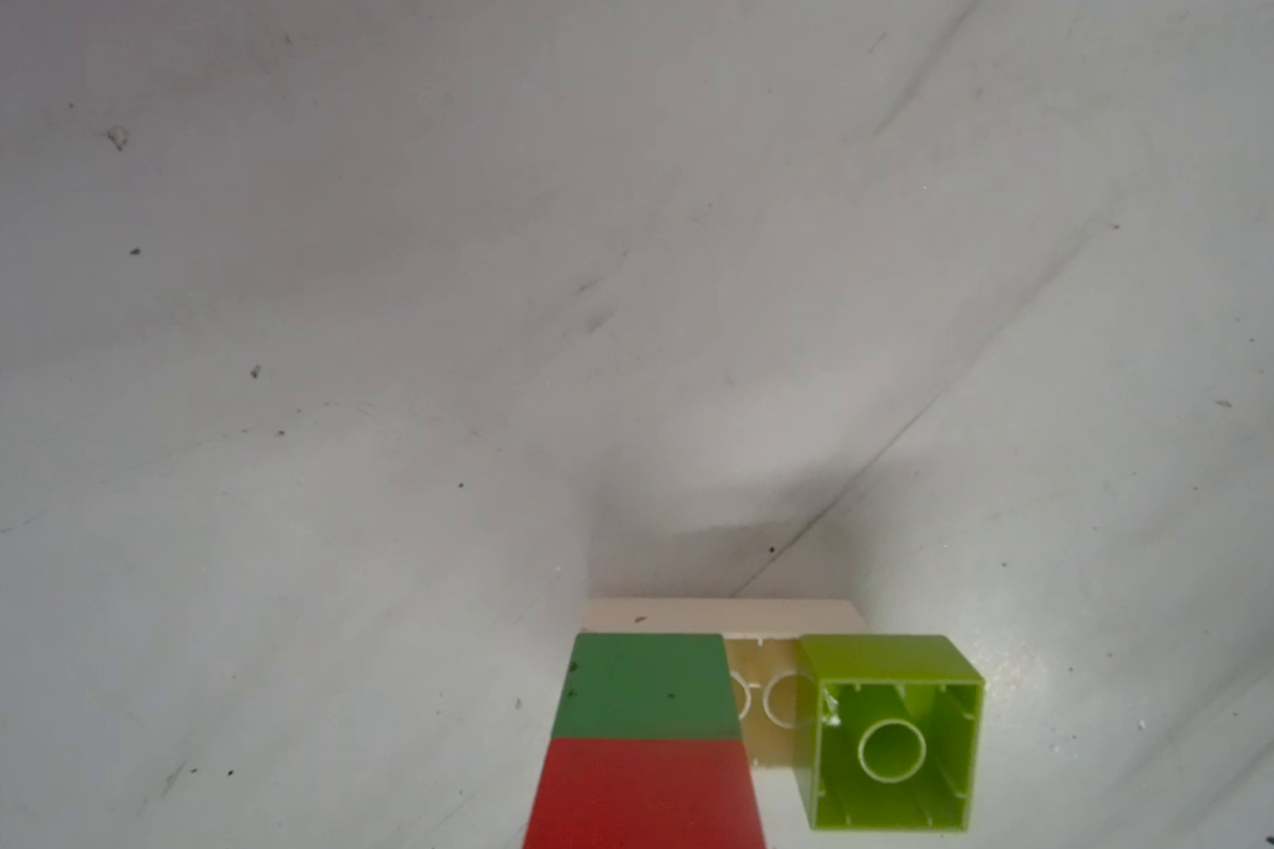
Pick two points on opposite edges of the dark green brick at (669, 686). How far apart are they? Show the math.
Real size: about 2.9 cm
Opposite edges: (564, 686), (732, 687)
Size in pixels = sqrt((732 - 564)^2 + (687 - 686)^2) = 168 px
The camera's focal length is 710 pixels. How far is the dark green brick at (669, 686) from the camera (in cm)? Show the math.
Depth = focal length * real size / size in pixels = 710 * 2.9 / 168 = 12.3 cm
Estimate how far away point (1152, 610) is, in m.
0.167
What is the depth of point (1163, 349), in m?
0.153
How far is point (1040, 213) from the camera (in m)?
0.147
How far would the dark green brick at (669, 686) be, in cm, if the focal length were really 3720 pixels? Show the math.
Depth = focal length * real size / size in pixels = 3720 * 2.9 / 168 = 64.2 cm
